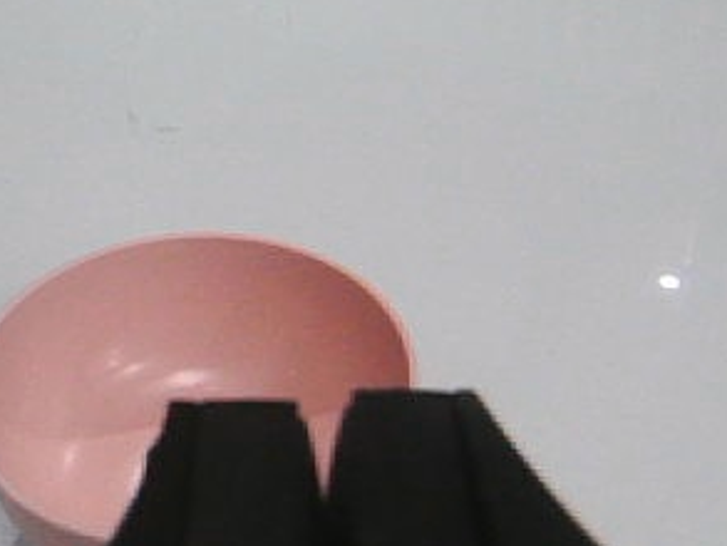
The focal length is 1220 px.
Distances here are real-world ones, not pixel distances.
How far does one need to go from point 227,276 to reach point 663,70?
1.080ft

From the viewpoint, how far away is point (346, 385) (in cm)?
40.8

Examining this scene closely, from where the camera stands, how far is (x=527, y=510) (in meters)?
0.096

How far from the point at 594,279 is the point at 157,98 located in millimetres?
238

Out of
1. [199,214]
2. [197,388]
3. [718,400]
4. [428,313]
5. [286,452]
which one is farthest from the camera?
[199,214]

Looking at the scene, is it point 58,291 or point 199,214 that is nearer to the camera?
point 58,291

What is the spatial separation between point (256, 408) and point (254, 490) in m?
0.014

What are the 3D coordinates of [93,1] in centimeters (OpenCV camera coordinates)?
(-15.7, -15.7, 69.0)

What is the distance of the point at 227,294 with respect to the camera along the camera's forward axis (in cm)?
41.5

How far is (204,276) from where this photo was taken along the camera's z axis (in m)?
0.413

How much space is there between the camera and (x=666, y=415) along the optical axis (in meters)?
0.443

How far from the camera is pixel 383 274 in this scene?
49.8cm

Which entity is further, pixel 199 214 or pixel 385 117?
pixel 385 117

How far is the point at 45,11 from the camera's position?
0.676 metres

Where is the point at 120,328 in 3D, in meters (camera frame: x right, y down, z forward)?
(-0.081, 0.019, 0.407)

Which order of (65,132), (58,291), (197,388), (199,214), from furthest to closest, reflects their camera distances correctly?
(65,132)
(199,214)
(197,388)
(58,291)

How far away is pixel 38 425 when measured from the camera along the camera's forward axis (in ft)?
1.251

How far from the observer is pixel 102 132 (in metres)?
0.573

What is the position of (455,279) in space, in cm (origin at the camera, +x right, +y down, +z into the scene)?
(3.7, 0.2, 49.9)

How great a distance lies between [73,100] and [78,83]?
18 millimetres

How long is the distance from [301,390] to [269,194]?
147 mm

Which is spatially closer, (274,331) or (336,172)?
(274,331)

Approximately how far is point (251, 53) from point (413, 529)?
56.8cm
